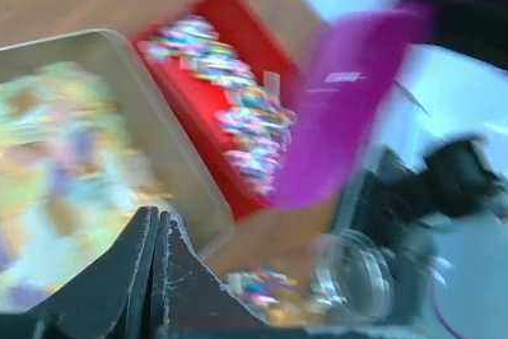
<question>Which is the shorter reach from the fingertips, the metal tin at [99, 50] or the red tray at [231, 10]?
[1] the metal tin
[2] the red tray</question>
<answer>1</answer>
